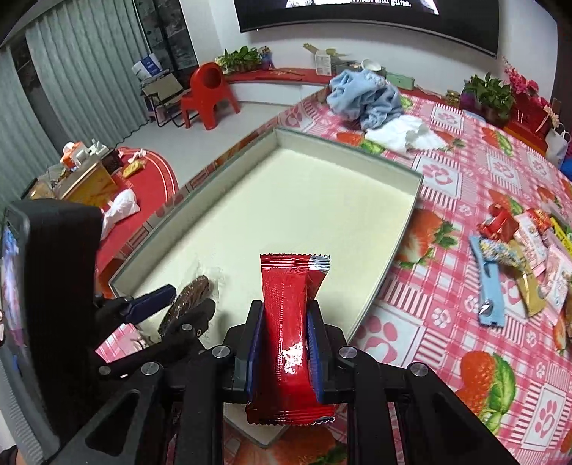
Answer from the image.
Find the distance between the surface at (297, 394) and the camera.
The photo places the surface at (297, 394) at a depth of 7.8 centimeters.

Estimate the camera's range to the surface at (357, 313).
The estimated depth of the surface at (357, 313) from the camera is 17.7 centimeters.

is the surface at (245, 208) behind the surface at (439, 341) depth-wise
Yep

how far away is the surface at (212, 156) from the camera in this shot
By my estimate, the surface at (212, 156) is 143.9 centimeters from the camera.

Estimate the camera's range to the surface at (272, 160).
Measured from the camera, the surface at (272, 160) is 31.5 centimeters away.

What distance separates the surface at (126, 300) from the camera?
Relative to the camera, the surface at (126, 300) sits at a depth of 14.0 centimeters.

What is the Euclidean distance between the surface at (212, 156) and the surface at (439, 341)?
The surface at (212, 156) and the surface at (439, 341) are 154.8 centimeters apart.

